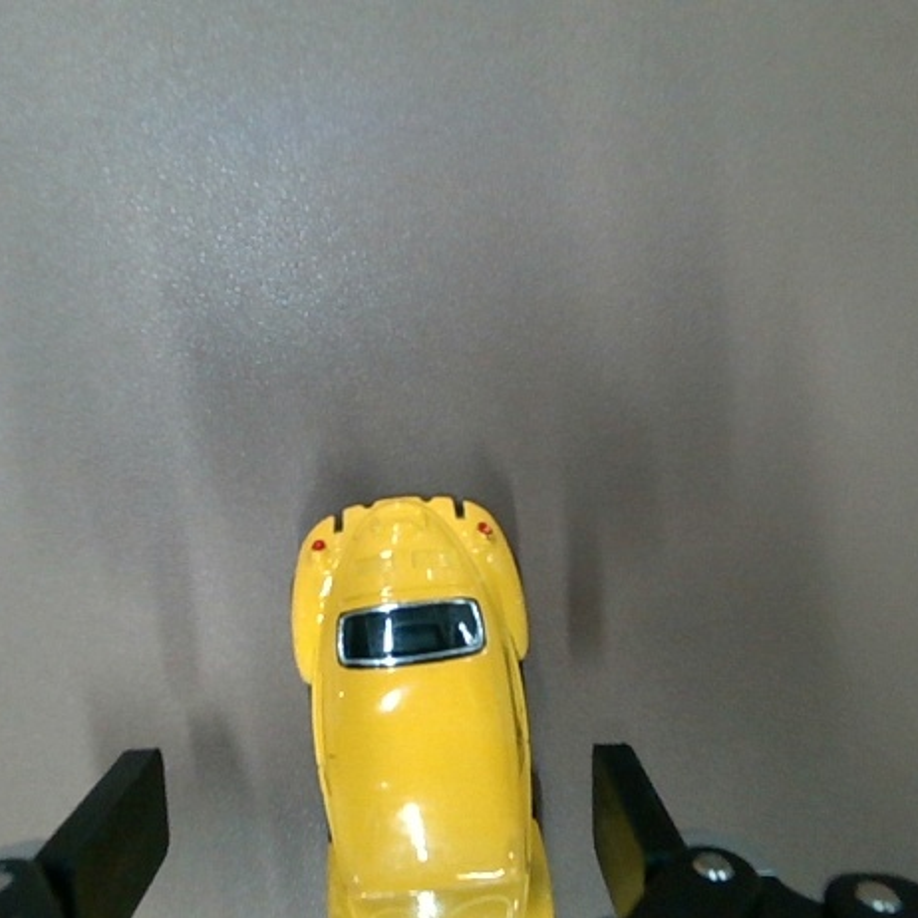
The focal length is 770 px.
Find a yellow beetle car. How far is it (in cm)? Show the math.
Location: (408, 607)
Opposite edges: (314, 739), (527, 720)
Span in the image = sqrt((527 - 314)**2 + (739 - 720)**2) = 214 px
Physical span ~ 4.0 cm
Depth = focal length * physical span / span in the image = 770 * 4.0 / 214 = 14.4 cm
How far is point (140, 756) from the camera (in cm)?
14.5
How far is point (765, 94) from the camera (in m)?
0.16
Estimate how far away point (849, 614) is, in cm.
17.4
